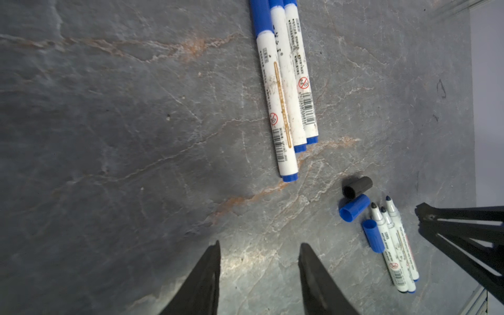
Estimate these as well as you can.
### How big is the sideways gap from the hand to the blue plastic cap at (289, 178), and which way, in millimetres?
27 mm right

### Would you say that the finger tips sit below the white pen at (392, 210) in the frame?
Yep

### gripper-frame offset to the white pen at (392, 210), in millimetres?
167 mm right, 64 mm down and 99 mm forward

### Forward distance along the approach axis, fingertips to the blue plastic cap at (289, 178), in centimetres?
Approx. 5.1 cm

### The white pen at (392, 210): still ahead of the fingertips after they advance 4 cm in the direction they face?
Yep

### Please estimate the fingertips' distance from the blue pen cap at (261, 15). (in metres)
Approx. 0.147 m

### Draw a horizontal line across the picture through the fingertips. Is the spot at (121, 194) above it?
Yep

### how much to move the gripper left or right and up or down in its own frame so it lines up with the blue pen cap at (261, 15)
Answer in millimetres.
6 mm right and 114 mm up

